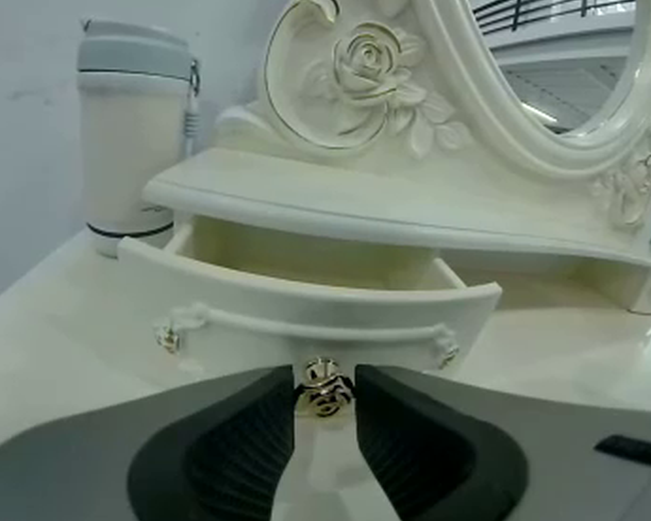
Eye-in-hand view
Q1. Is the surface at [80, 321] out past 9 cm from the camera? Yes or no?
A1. yes

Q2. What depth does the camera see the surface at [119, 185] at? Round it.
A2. 18 cm

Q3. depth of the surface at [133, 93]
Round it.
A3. 15 cm

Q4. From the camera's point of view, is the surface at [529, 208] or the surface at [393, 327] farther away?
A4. the surface at [529, 208]

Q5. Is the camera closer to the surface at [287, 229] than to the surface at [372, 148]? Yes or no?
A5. yes

